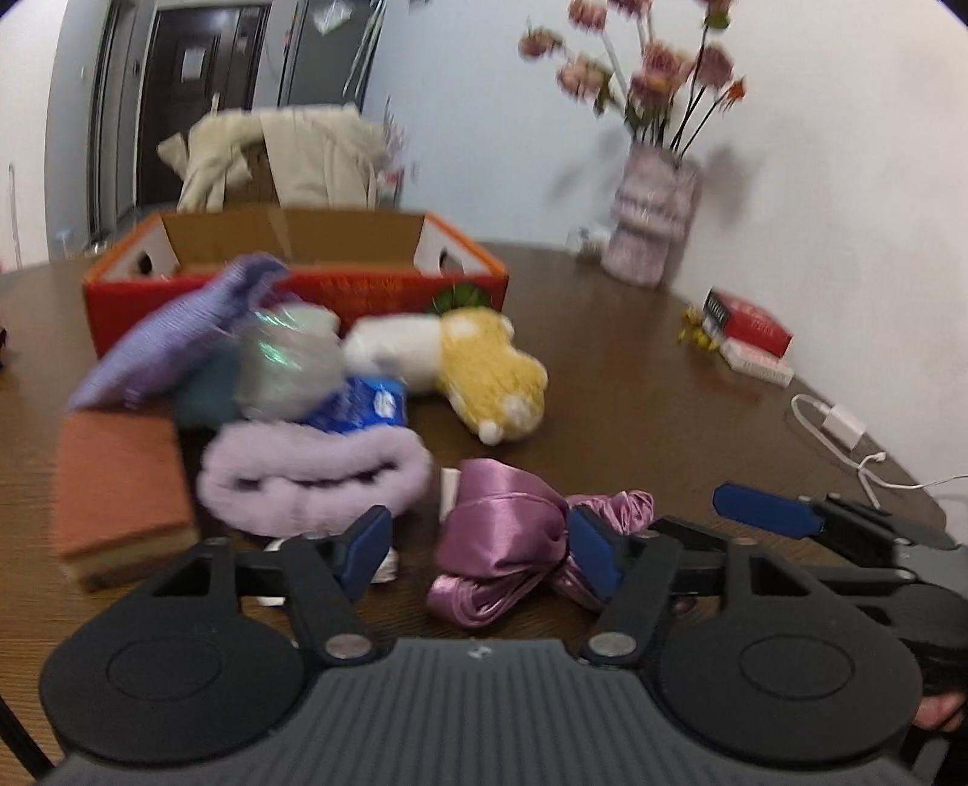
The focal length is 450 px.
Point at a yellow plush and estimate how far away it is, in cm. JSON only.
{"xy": [495, 386], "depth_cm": 25.9}
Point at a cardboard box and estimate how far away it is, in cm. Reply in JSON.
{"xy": [357, 277], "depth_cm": 29.6}
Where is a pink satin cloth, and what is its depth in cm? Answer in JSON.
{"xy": [502, 542], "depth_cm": 15.3}
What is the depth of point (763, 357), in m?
0.493
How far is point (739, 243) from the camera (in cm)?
60.5
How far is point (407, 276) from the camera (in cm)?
31.3
